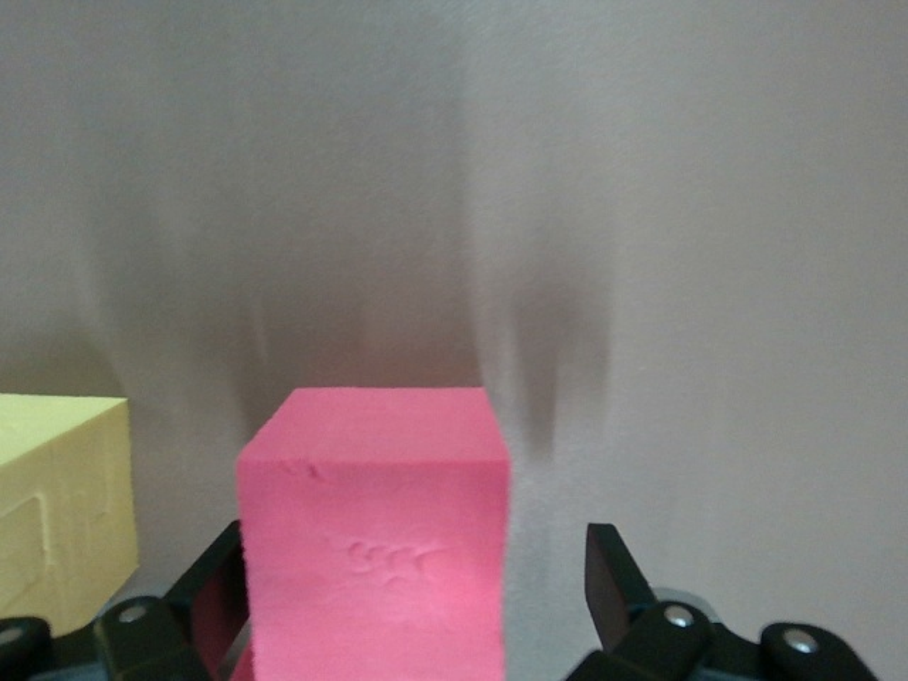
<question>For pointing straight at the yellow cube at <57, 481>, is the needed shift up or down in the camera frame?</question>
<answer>Up</answer>
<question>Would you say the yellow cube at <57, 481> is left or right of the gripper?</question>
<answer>Left</answer>
